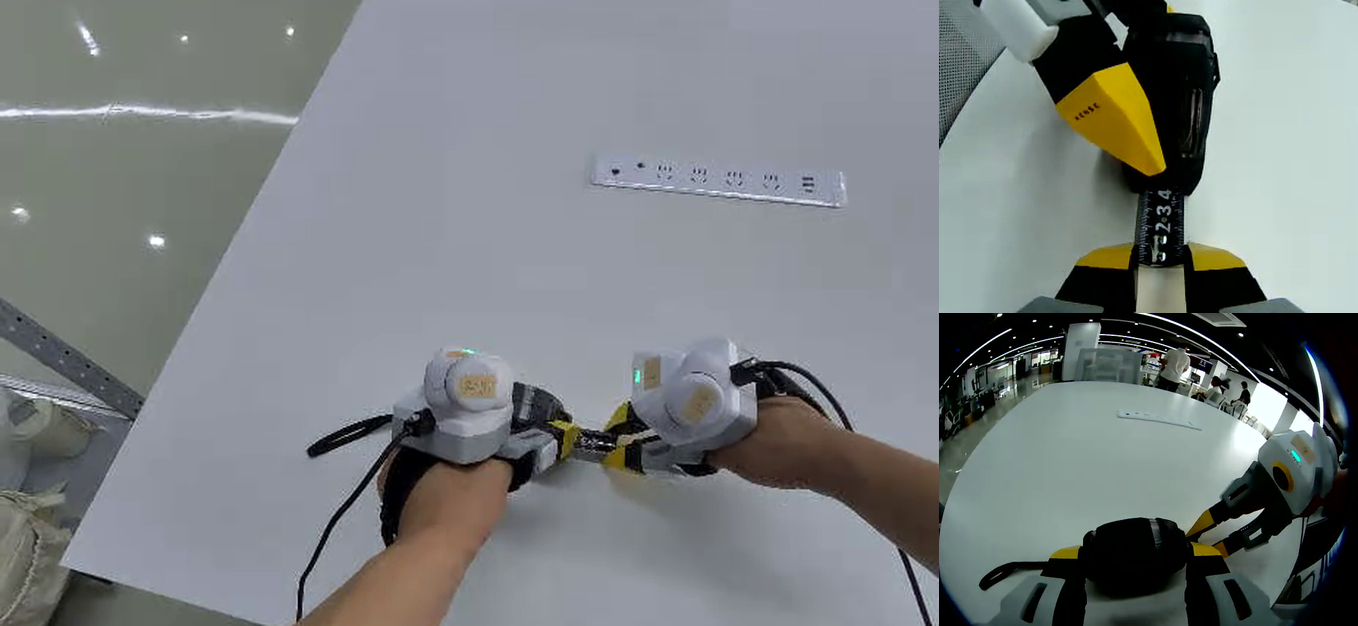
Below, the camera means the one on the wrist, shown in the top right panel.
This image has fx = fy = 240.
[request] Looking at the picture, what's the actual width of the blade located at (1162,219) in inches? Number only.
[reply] 0.9
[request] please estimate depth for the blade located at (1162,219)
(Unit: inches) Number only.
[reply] 4.6
